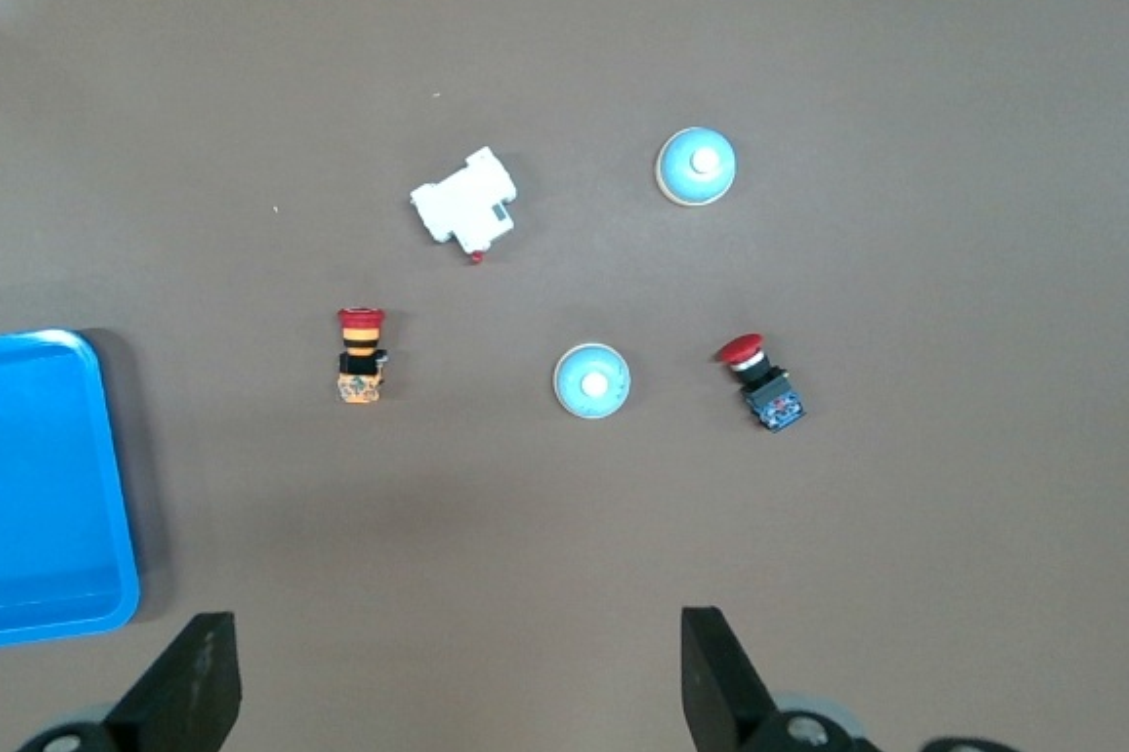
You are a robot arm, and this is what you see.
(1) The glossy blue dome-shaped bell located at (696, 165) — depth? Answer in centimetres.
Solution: 60.3 cm
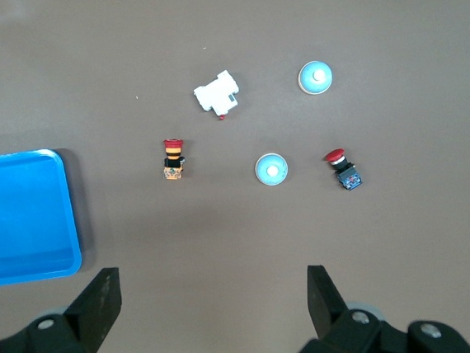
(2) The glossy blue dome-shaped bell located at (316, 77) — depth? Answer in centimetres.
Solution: 59.5 cm
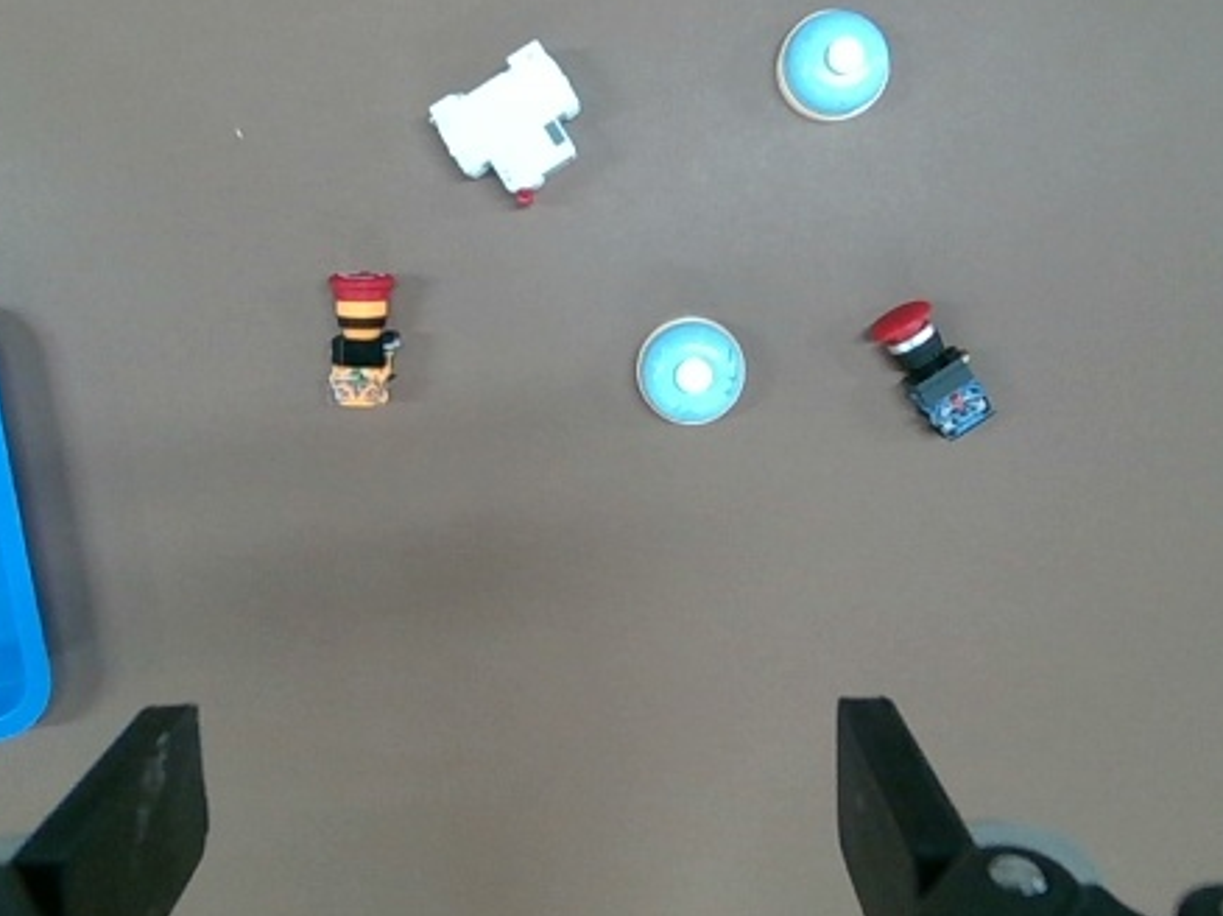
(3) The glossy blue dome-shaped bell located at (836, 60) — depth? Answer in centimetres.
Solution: 60.6 cm
